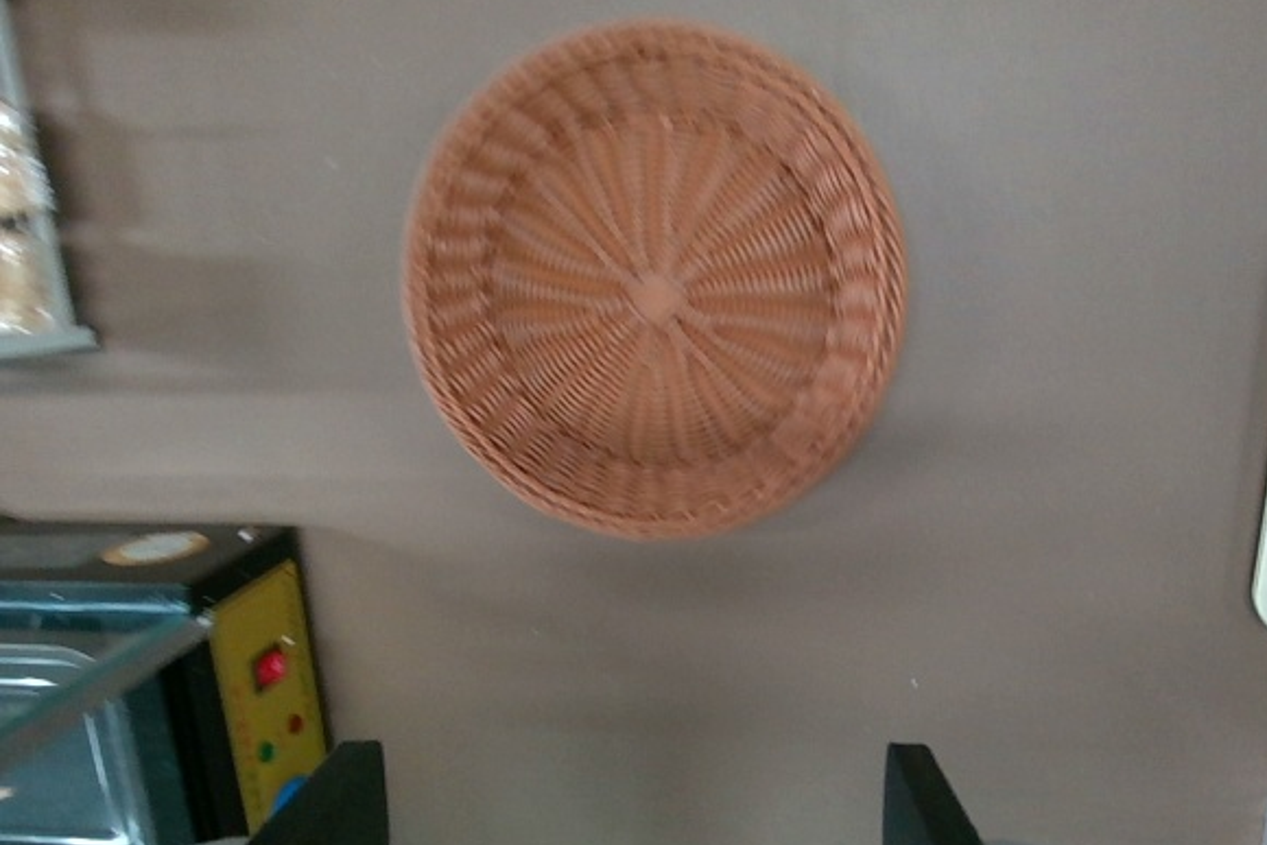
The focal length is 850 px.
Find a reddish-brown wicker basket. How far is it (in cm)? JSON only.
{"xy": [652, 289], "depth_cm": 53.1}
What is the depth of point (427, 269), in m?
0.50
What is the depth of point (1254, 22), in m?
0.47
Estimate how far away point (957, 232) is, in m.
0.51
